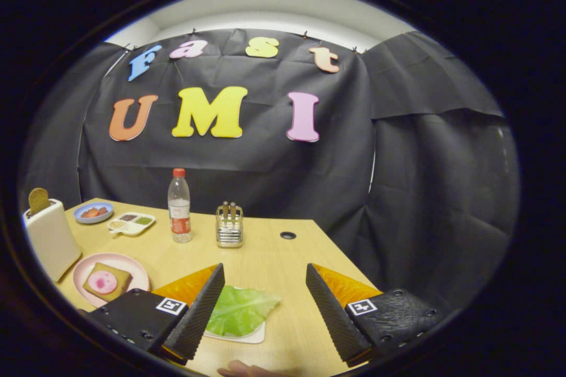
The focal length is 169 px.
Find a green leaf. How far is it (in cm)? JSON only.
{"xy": [239, 309], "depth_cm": 20.5}
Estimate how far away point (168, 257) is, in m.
0.334
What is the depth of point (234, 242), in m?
0.442
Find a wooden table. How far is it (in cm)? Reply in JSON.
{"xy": [268, 261], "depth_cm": 39.3}
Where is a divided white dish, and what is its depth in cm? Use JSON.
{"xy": [131, 223], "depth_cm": 42.2}
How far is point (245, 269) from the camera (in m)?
0.350
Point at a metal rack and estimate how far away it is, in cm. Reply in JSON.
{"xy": [230, 226], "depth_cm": 44.3}
